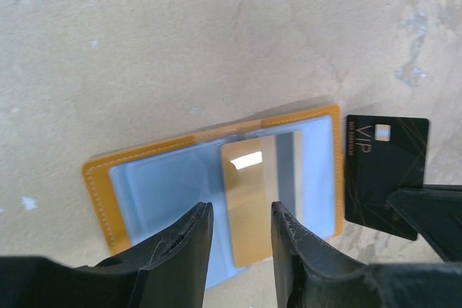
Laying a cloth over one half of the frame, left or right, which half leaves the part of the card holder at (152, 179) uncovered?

right

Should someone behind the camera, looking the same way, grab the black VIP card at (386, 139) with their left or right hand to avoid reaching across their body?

right

